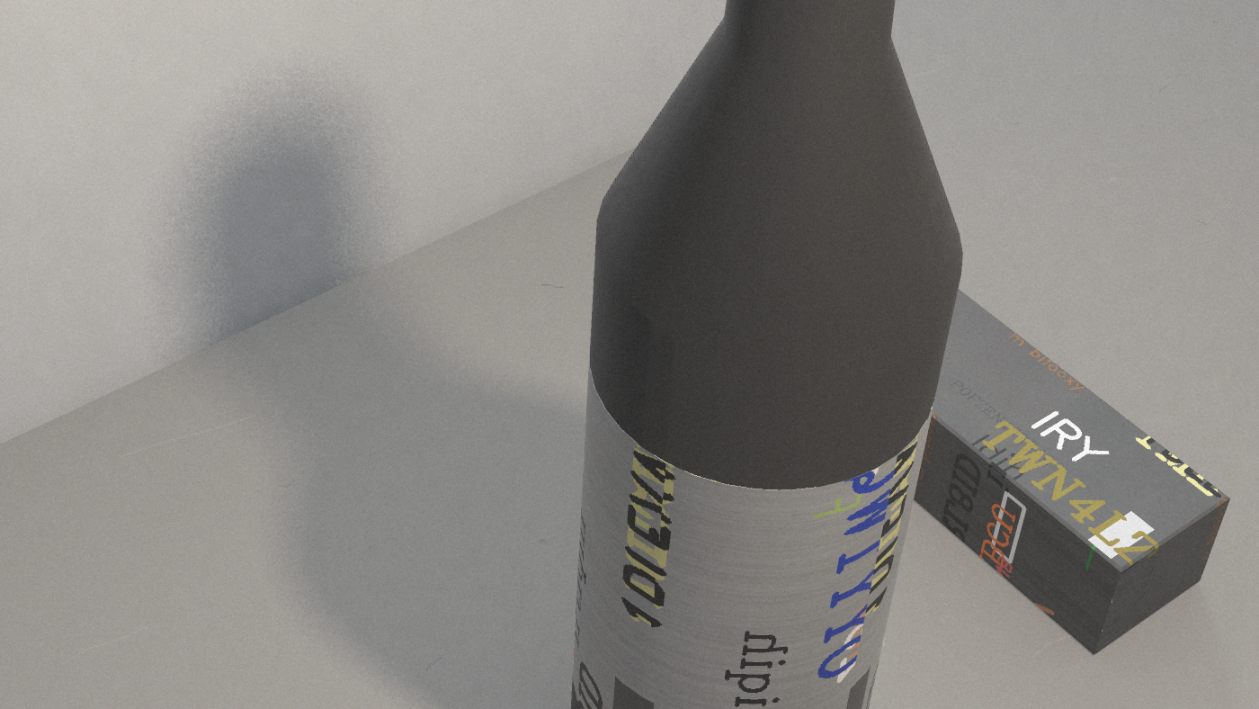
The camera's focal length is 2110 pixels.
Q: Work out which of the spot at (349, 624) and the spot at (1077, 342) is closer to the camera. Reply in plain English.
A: Depth-wise, of the spot at (349, 624) and the spot at (1077, 342), the nearer is the spot at (349, 624).
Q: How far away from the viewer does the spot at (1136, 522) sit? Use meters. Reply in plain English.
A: The spot at (1136, 522) has a depth from the camera of 0.585 meters.
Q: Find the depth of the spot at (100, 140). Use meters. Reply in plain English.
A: Relative to the camera, the spot at (100, 140) sits at a depth of 0.593 meters.
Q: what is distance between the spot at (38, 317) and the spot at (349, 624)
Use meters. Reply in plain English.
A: The spot at (38, 317) and the spot at (349, 624) sit about 0.130 meters from each other.
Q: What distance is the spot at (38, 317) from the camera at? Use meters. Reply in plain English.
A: From where the picture was taken, the spot at (38, 317) is about 0.616 meters away.
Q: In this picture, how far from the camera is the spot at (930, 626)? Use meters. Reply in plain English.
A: The distance from the camera to the spot at (930, 626) is 0.603 meters.
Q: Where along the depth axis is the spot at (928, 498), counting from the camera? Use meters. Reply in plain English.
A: The estimated depth of the spot at (928, 498) from the camera is 0.630 meters.
